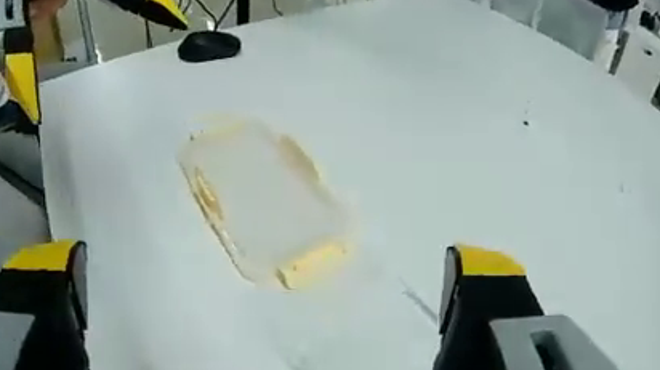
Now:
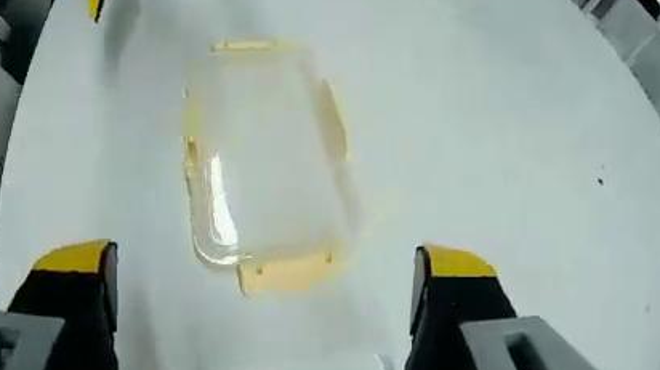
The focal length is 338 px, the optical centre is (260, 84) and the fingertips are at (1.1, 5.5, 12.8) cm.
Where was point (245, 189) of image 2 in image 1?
[256, 222]
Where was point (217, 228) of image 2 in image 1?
[247, 252]
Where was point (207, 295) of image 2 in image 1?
[256, 297]
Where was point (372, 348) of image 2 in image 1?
[396, 291]
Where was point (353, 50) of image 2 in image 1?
[294, 107]
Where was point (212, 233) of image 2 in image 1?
[245, 256]
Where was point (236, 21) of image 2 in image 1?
[198, 114]
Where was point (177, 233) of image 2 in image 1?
[219, 262]
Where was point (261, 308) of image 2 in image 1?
[302, 295]
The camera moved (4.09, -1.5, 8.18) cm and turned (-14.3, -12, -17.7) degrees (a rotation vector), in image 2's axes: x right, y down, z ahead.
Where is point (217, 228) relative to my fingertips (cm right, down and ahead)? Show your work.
Match in image 1: (247, 252)
Lens distortion: too large to triangulate
Depth by eye ≈ 19.2 cm
Right of the camera ≈ -2.6 cm
Down from the camera ≈ 8.8 cm
From the fingertips = (right, down, depth) - fingertips = (-2.6, 8.8, 19.2) - (1.1, 5.5, 12.8) = (-3.7, 3.3, 6.4) cm
Between the fingers? no
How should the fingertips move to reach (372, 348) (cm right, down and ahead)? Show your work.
Match in image 1: (396, 291)
Lens distortion: too large to triangulate
Depth by eye ≈ 14.7 cm
Right of the camera ≈ 6.7 cm
Down from the camera ≈ 15.7 cm
From the fingertips = (right, down, depth) - fingertips = (6.7, 15.7, 14.7) - (1.1, 5.5, 12.8) = (5.6, 10.2, 1.9) cm
Between the fingers? no
